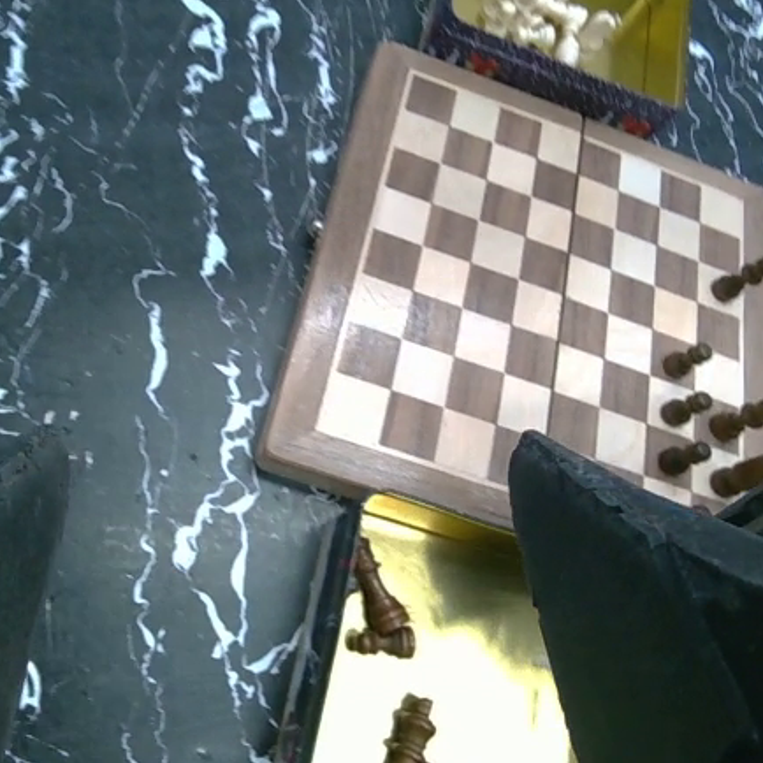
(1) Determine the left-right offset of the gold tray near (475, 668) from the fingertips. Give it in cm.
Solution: Roughly 8.9cm to the right for the gold tray near (475, 668).
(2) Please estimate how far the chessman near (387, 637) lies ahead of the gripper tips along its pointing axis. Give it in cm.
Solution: Something like 4.4cm.
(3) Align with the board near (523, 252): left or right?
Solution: My answer: right.
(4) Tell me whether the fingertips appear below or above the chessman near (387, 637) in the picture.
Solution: The fingertips appear above the chessman near (387, 637) in the picture.
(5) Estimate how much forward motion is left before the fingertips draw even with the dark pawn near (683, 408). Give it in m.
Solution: 0.163m forward.
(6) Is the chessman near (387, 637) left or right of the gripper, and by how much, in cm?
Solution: 4.4cm to the right or so.
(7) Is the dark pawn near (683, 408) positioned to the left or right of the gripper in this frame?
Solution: Should be right.
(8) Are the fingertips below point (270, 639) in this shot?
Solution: No.
